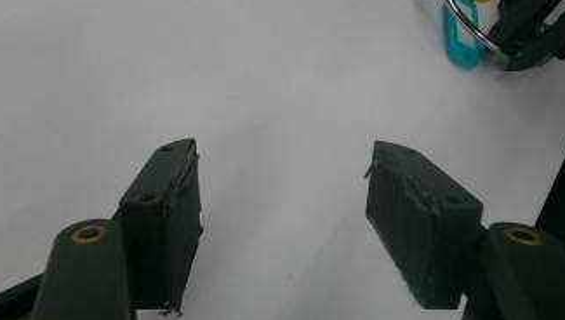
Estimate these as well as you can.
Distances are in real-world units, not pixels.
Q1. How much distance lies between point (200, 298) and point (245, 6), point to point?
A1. 13.1 centimeters

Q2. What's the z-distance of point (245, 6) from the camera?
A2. 18.0 centimeters

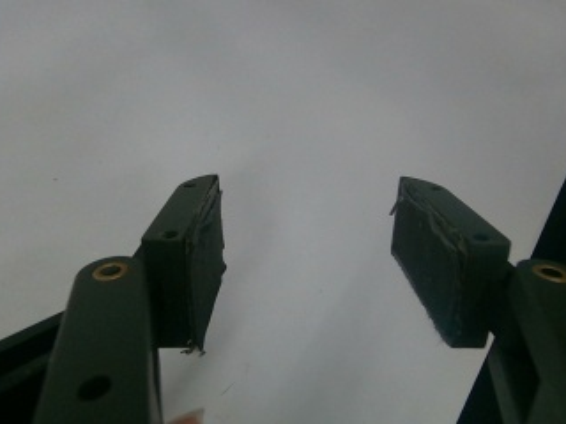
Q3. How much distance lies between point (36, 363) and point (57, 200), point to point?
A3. 9.6 centimeters

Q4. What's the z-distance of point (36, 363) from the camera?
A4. 6.9 centimeters

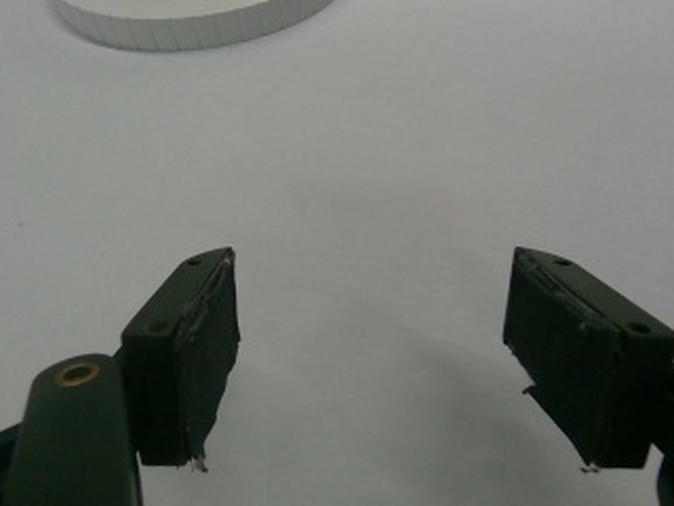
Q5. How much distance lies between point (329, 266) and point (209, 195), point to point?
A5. 5.2 centimeters

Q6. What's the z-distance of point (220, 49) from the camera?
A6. 21.3 centimeters

